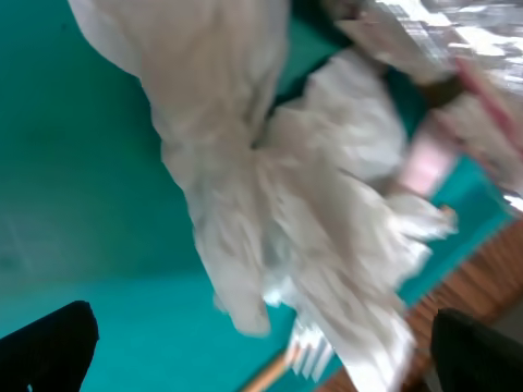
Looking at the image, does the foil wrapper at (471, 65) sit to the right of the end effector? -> yep
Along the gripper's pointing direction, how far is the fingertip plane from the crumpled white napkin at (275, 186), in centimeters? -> 2.5 centimeters
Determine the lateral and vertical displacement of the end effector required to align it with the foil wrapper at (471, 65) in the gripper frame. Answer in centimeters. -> right 5.5 centimeters; up 6.3 centimeters
